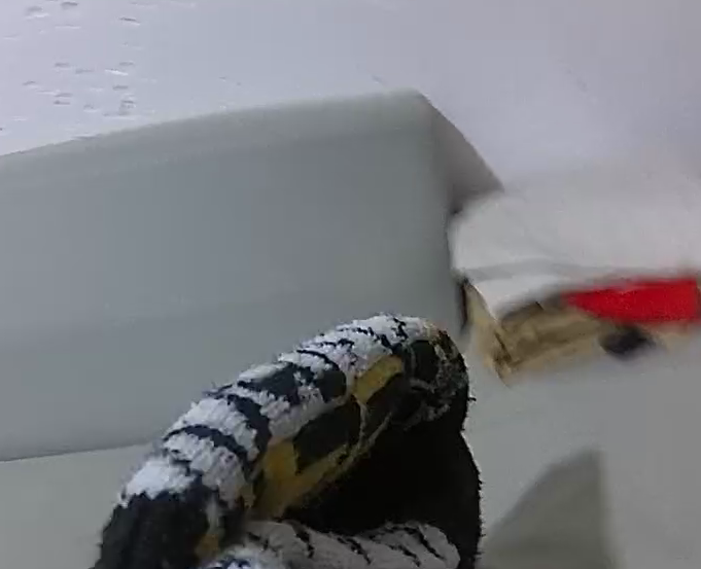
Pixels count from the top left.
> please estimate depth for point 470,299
About 61.7 cm
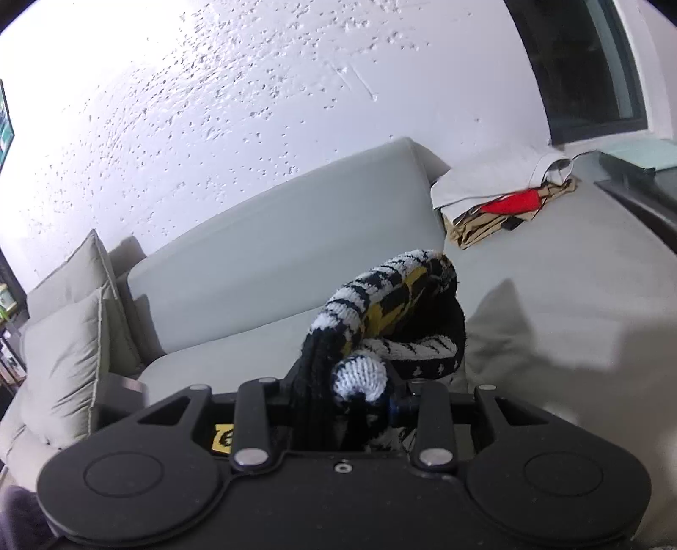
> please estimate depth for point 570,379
About 23.3 cm
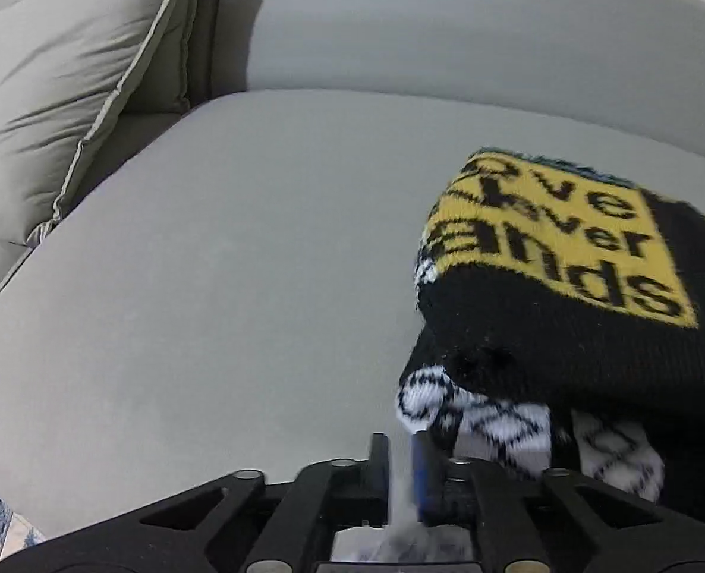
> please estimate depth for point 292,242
About 34.9 cm
